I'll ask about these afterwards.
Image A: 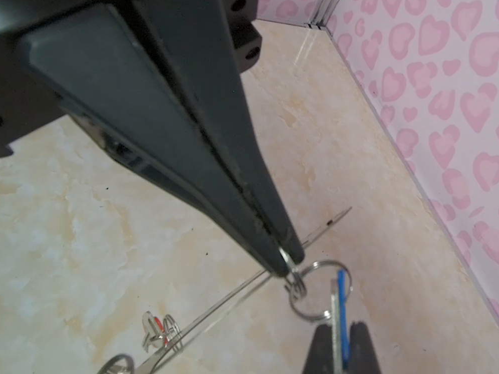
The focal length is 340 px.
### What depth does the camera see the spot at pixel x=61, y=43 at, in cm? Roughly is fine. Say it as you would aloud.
Eight centimetres.

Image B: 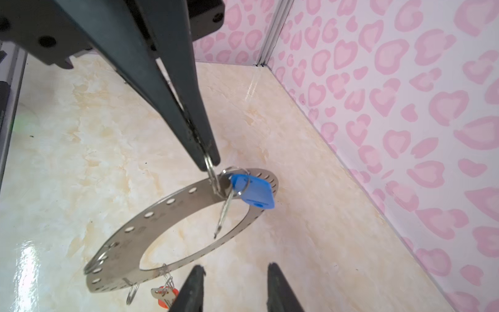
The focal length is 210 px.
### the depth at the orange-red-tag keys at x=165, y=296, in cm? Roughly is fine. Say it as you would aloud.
Twenty-seven centimetres.

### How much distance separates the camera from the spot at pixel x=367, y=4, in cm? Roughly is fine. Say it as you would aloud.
Fifty-four centimetres.

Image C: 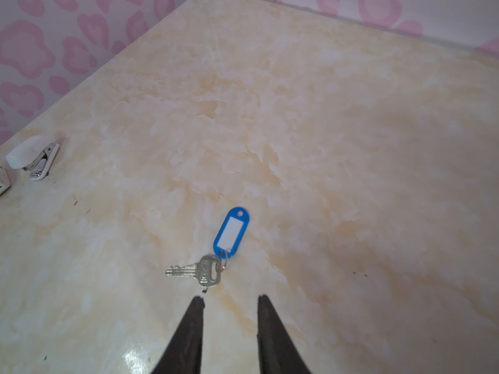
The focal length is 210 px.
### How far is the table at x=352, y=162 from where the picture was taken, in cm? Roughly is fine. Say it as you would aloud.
Twenty-two centimetres.

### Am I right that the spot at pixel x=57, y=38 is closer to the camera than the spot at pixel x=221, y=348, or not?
No.

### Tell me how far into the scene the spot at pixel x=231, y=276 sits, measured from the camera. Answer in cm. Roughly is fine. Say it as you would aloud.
Eighteen centimetres.

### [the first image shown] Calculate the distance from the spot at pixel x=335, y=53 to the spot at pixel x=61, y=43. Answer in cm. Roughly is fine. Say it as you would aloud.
Seventy-seven centimetres.

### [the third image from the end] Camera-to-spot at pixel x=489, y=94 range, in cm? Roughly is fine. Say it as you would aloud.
Forty-eight centimetres.

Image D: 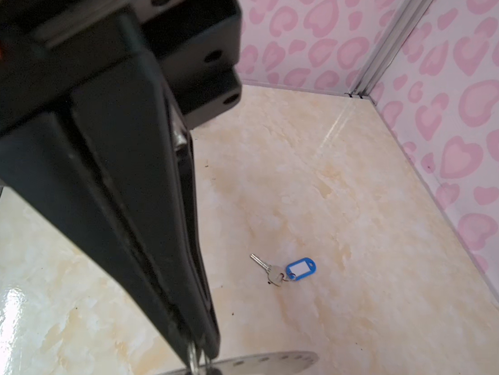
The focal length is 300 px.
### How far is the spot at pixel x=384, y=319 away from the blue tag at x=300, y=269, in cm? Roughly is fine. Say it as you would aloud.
Twelve centimetres.

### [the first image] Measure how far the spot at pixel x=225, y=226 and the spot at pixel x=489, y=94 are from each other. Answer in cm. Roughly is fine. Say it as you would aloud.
Fifty-eight centimetres.

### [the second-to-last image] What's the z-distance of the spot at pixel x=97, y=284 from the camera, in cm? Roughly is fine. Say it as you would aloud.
Twenty centimetres.

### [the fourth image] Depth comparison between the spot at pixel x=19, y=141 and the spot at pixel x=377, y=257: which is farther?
The spot at pixel x=377, y=257.

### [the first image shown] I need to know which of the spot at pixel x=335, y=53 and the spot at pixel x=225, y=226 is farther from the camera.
The spot at pixel x=335, y=53.

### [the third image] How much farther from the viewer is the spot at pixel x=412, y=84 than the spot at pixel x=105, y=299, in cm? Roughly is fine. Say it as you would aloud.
Six centimetres.

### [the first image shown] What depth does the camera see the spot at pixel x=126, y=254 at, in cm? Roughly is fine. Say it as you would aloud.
Forty-two centimetres.

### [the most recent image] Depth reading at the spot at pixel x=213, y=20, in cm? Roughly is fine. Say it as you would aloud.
Nine centimetres.

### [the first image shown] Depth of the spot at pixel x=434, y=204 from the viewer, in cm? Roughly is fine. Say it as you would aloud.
Sixty-two centimetres.

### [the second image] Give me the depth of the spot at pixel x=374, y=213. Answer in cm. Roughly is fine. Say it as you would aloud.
Fifty-three centimetres.

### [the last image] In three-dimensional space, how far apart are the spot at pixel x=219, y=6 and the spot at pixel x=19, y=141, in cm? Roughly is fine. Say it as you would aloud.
Six centimetres.

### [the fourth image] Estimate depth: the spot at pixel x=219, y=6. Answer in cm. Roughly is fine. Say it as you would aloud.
Nine centimetres.

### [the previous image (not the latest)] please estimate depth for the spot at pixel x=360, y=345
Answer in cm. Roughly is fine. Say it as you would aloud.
Fifteen centimetres.

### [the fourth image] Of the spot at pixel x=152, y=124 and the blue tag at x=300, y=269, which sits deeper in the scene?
The blue tag at x=300, y=269.

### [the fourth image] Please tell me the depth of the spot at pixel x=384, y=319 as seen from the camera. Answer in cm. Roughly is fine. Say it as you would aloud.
Forty-two centimetres.

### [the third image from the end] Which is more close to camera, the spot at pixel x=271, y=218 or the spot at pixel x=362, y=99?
The spot at pixel x=271, y=218.

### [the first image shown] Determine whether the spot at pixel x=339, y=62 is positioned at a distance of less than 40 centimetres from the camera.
No.

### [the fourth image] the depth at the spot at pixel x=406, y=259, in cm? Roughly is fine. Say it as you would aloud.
Fifty centimetres.

